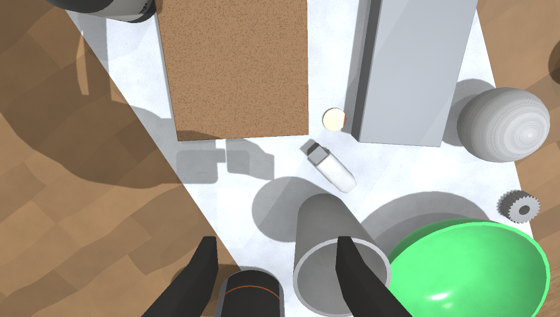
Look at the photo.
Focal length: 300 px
the depth at the cup at (319, 266) (cm)? Answer: 25.2
From where this photo was taken, how far away is the bowl at (469, 271) (cm)? Answer: 30.4
closer one? the box at (236, 67) / the plug at (331, 168) Answer: box
